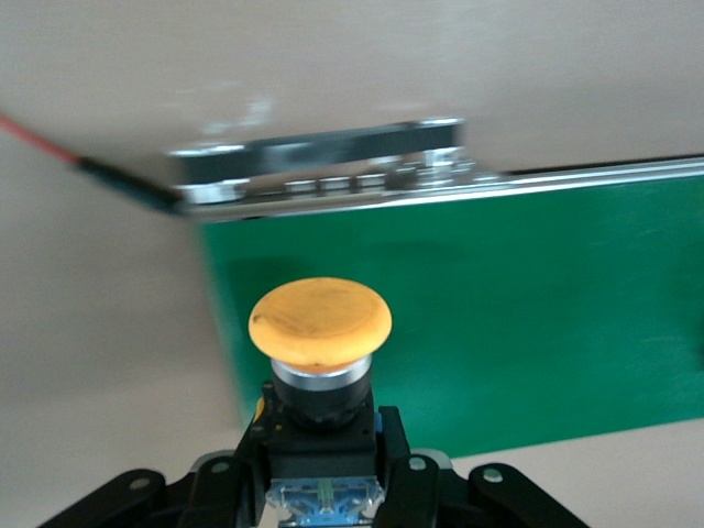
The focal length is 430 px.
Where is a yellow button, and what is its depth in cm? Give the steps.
Location: (319, 323)
Opposite edges: (249, 324), (391, 324)
Size in pixels = 391 - 249 = 142 px
True size ≈ 3.8 cm
Distance from the camera = focal length * true size / size in pixels = 430 * 3.8 / 142 = 11.5 cm
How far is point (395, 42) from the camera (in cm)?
21.0
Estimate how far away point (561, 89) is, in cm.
23.1
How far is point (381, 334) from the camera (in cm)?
11.5
